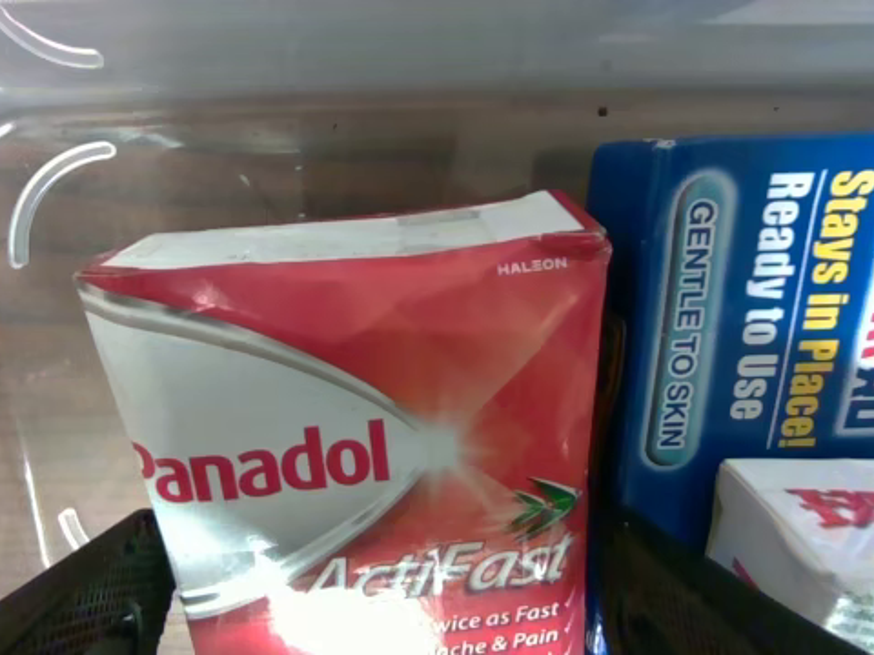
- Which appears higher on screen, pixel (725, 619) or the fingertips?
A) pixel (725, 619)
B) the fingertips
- B
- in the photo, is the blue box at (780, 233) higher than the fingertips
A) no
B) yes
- B
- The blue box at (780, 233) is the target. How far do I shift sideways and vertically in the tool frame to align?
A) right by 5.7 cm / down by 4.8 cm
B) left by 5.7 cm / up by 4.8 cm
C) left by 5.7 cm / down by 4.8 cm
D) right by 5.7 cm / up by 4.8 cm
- D
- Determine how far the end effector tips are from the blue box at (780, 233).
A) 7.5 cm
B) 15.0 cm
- A
